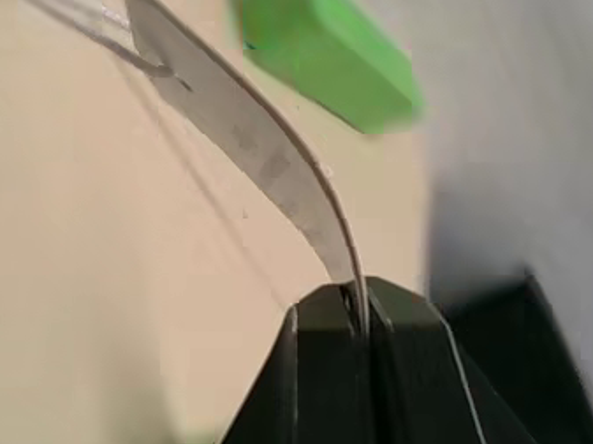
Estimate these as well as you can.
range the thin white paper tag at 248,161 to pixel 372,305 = 2.6 centimeters
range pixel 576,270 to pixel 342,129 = 44.7 centimeters
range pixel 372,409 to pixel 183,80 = 5.2 centimeters
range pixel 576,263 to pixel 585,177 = 10.5 centimeters
